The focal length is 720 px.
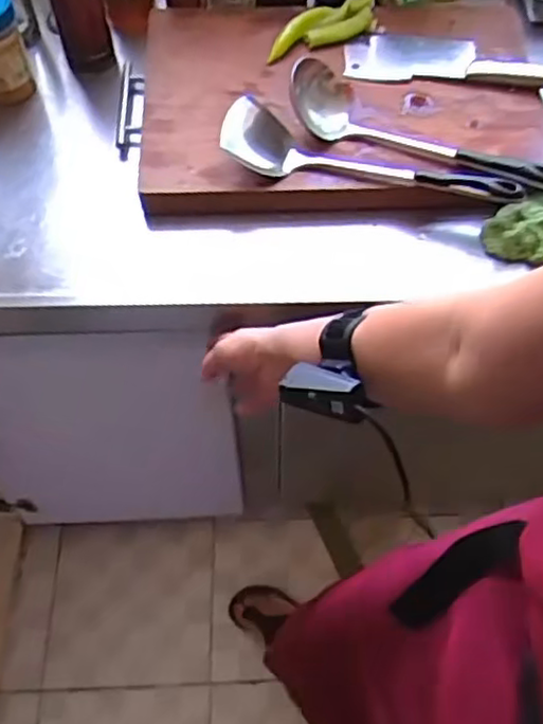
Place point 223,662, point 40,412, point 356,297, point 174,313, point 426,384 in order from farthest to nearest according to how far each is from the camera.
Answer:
1. point 223,662
2. point 40,412
3. point 356,297
4. point 174,313
5. point 426,384

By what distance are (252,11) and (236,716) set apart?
44.10 inches

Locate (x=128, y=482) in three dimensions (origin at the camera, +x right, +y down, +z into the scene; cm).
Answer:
(-21.8, 18.4, 112.9)

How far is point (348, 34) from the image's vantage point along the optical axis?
35.69 inches

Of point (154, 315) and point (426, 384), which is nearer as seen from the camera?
point (426, 384)

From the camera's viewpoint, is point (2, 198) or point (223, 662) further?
point (223, 662)

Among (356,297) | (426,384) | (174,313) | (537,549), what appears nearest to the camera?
(537,549)

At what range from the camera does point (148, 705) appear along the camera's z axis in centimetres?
127.8

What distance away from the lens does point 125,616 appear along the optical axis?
135.6cm

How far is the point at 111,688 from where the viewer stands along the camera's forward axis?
129.0cm

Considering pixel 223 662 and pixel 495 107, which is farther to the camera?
pixel 223 662

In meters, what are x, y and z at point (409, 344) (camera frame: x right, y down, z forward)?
(0.100, -0.013, 0.518)

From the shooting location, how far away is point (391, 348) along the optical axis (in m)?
0.53

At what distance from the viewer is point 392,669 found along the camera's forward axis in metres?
0.67

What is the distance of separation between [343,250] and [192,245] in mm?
172

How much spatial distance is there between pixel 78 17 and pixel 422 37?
0.43 metres

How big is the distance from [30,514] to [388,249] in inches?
31.65

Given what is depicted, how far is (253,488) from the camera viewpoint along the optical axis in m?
1.25

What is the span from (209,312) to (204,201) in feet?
0.42

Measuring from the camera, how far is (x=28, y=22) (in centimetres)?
92.6

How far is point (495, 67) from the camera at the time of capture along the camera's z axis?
0.87m

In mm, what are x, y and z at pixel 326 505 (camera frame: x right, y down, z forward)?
(102, 263, 1334)

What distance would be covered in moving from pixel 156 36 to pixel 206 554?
2.967 ft
